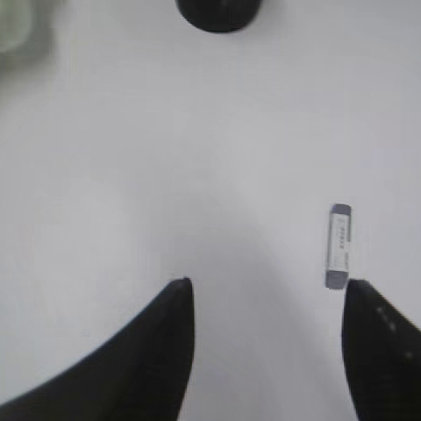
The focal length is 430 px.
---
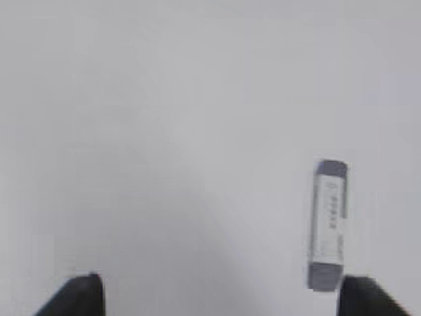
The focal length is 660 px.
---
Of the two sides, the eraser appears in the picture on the right.
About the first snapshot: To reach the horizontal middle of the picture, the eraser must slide left.
